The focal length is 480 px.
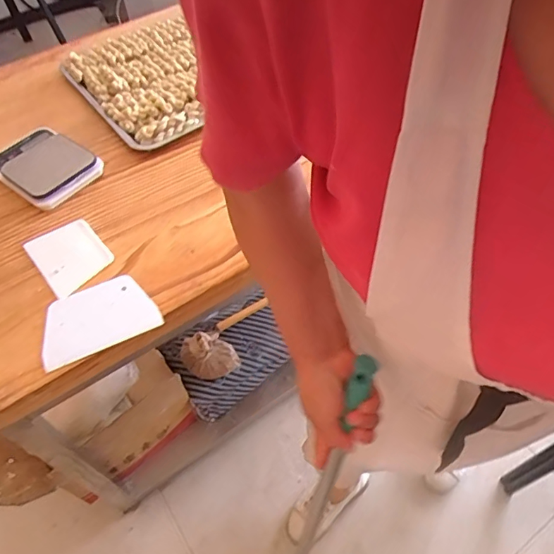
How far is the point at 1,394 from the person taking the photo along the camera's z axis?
59.4 centimetres

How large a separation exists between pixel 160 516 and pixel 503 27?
1.210 meters

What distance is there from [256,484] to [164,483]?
0.222 meters

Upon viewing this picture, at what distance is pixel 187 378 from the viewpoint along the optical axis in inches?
42.09

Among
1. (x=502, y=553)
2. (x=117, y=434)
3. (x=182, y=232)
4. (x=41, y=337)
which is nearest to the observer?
(x=41, y=337)

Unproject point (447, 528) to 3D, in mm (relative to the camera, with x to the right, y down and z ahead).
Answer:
(386, 571, 1082)

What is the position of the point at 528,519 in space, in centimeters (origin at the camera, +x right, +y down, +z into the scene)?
(57.5, 55.4, 109.2)

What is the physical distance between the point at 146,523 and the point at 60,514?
0.200 meters

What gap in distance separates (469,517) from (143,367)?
809 millimetres

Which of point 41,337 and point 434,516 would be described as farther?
point 434,516

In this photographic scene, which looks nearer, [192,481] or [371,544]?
[371,544]

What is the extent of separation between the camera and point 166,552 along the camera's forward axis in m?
1.083

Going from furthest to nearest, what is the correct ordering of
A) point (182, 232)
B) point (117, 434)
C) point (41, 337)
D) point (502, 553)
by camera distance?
1. point (502, 553)
2. point (117, 434)
3. point (182, 232)
4. point (41, 337)

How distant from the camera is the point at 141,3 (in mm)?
1523

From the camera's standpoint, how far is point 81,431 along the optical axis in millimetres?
982

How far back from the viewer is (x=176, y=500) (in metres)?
1.148

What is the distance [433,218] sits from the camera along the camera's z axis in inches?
8.47

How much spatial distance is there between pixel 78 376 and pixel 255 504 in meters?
0.690

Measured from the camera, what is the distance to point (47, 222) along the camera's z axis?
752mm

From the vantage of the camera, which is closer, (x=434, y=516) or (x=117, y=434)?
(x=117, y=434)

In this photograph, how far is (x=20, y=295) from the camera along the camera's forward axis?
0.677 m

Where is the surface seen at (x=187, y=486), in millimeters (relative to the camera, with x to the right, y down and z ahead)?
(-218, 513, 1169)

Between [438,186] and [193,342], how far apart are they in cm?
89.6
